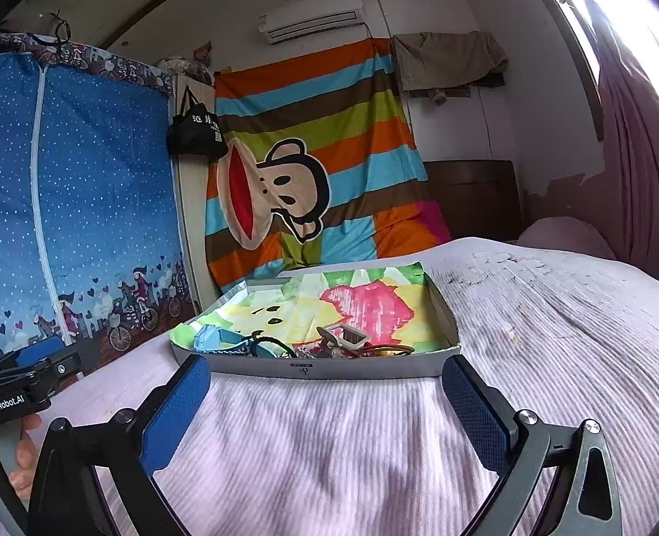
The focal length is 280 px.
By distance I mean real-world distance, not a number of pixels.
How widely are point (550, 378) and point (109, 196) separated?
1.233 m

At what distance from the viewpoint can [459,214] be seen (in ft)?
5.025

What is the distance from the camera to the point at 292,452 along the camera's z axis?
0.602 ft

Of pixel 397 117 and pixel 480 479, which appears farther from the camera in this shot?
pixel 397 117

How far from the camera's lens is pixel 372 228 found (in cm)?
138.0

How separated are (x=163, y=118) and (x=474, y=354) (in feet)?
4.995

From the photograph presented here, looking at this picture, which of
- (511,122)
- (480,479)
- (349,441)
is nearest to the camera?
(480,479)

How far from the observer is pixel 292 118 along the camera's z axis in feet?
5.139

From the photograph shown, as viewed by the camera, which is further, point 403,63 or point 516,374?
point 403,63

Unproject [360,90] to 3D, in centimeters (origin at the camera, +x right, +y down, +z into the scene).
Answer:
(20.3, -114.2, 150.9)

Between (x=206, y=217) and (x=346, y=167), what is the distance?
857 mm

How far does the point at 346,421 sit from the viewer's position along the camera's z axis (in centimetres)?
20.6

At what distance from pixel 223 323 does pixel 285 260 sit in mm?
987

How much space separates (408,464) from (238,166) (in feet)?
5.336

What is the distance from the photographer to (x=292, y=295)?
1.608ft

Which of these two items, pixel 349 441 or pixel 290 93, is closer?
pixel 349 441

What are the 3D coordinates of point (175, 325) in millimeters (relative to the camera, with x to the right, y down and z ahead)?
(-704, 256, 1102)

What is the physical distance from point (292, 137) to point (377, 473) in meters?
1.749

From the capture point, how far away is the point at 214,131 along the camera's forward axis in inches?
49.08

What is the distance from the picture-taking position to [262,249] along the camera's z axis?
136.7 cm

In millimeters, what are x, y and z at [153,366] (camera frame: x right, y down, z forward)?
(-220, 122, 278)

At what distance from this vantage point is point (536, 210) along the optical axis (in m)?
1.273

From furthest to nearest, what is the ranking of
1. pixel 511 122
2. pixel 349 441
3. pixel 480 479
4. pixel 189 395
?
pixel 511 122 → pixel 349 441 → pixel 480 479 → pixel 189 395
